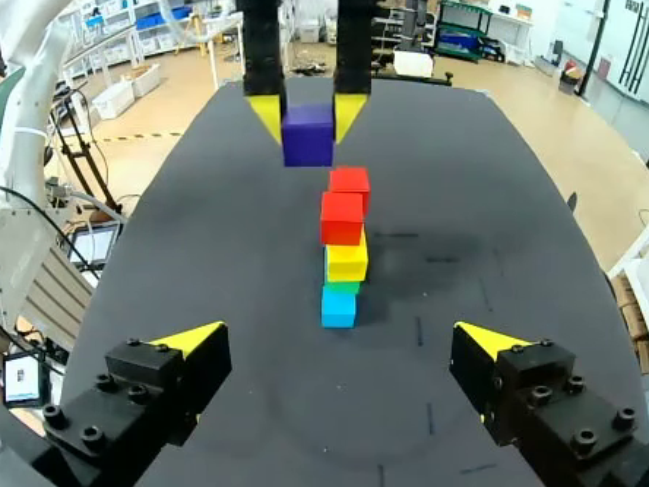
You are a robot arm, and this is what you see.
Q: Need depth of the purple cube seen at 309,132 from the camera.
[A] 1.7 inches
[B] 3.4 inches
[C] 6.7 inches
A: [C]
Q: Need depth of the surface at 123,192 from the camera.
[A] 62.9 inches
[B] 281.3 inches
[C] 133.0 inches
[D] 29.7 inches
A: [A]
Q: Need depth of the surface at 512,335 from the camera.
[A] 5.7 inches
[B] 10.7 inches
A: [B]
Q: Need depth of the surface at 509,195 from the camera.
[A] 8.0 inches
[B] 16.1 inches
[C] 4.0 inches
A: [B]
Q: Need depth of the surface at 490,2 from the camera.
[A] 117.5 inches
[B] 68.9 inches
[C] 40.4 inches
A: [A]
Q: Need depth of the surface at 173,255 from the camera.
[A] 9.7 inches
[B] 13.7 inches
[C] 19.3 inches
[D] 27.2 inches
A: [B]
